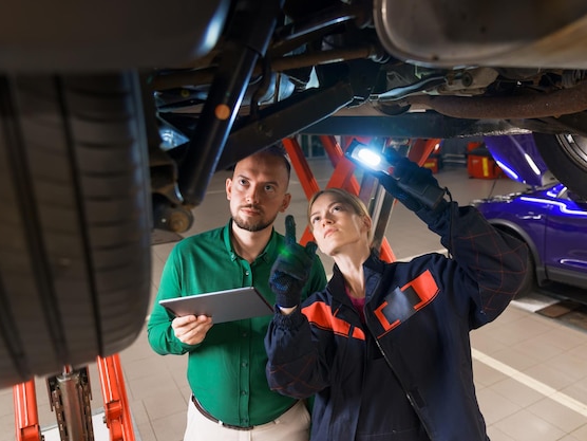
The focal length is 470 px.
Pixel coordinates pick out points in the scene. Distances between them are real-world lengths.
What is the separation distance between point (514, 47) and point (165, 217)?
442mm

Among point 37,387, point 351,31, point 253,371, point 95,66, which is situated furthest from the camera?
point 37,387

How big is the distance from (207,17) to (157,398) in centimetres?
241

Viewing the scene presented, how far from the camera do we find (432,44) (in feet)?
1.58

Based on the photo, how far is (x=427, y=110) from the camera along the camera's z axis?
1.61 metres

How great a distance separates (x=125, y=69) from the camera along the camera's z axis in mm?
385

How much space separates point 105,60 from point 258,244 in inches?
41.2

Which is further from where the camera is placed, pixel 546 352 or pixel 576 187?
pixel 546 352

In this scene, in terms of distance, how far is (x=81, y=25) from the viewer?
35cm

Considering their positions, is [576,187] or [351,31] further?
[576,187]

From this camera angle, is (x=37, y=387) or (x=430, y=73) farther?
(x=37, y=387)

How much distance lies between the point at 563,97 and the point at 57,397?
170cm

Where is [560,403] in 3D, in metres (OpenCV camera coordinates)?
(1.33, 0.91, 2.32)

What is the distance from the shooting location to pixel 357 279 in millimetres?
1315

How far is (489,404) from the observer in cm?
235

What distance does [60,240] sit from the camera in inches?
16.9

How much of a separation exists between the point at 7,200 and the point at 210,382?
103 centimetres

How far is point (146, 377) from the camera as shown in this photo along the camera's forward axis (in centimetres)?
266

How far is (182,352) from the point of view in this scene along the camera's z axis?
1266 mm

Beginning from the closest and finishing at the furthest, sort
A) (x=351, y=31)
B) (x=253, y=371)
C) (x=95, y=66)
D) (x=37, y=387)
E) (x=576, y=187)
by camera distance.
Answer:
(x=95, y=66), (x=351, y=31), (x=253, y=371), (x=576, y=187), (x=37, y=387)

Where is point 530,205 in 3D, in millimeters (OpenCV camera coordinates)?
(1653, -103, 3245)

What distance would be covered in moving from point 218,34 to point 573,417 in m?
2.52

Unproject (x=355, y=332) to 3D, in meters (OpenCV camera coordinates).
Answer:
(0.16, 0.30, 1.24)
